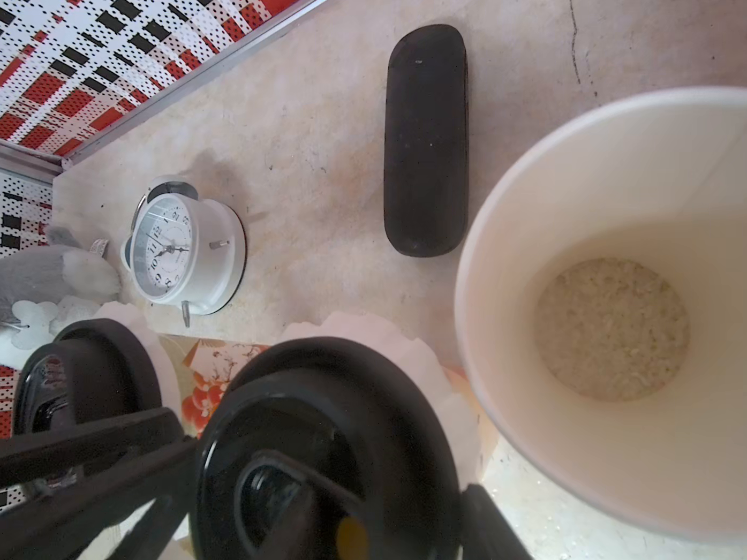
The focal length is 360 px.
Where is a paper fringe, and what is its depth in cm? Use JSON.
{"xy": [130, 315], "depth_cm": 17.6}
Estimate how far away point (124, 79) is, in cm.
49.2
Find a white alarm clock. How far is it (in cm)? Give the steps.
Position in the image: (181, 249)
Endpoints: (131, 237), (245, 269)
Apparent span = √((245 - 131)² + (269 - 237)²) = 118 px
True span ≈ 12.6 cm
Depth = focal length · true span / apparent span = 360 · 12.6 / 118 = 38.4 cm
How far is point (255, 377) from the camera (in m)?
0.116
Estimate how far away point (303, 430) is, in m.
0.098
